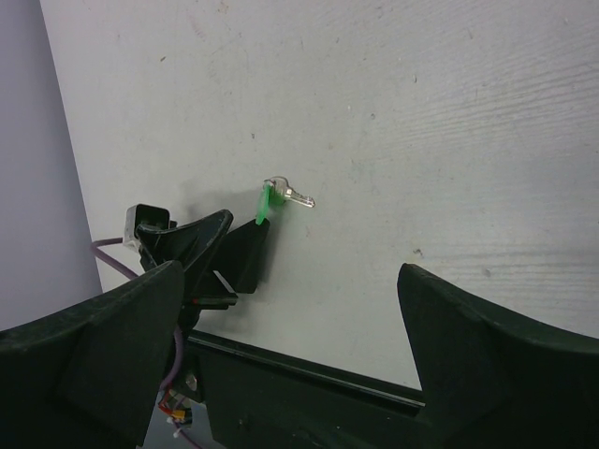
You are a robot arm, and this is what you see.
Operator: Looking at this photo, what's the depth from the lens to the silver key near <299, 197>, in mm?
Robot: The camera is 325 millimeters from the silver key near <299, 197>.
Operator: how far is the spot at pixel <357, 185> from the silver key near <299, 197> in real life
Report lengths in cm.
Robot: It's about 6.2 centimeters.
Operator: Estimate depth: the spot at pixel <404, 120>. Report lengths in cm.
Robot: That's 24.8 centimeters.
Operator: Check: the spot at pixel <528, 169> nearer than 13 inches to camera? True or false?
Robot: True.
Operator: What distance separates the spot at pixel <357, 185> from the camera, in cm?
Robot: 28.2 centimeters, roughly.
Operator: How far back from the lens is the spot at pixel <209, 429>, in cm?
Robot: Close to 51.5 centimeters.
